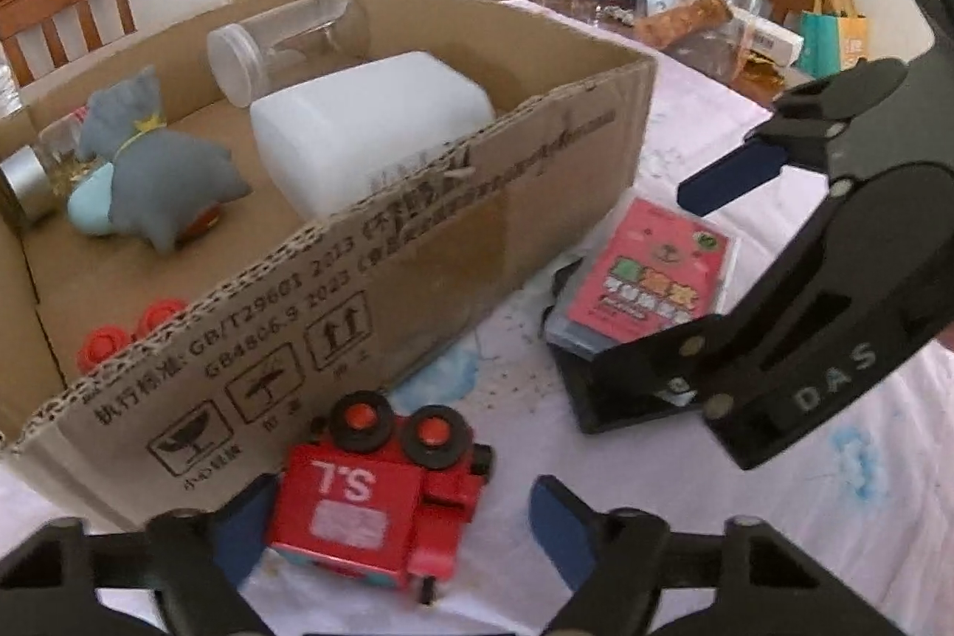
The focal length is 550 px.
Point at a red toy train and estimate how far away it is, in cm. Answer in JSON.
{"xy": [379, 496], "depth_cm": 13.3}
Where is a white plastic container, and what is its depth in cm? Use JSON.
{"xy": [260, 54], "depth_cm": 26.7}
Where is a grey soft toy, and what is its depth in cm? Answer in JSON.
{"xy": [170, 180], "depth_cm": 18.9}
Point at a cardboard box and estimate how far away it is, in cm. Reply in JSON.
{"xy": [297, 316], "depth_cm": 12.9}
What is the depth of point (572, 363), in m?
0.18
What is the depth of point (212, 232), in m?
0.22
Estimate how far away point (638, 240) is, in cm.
19.4
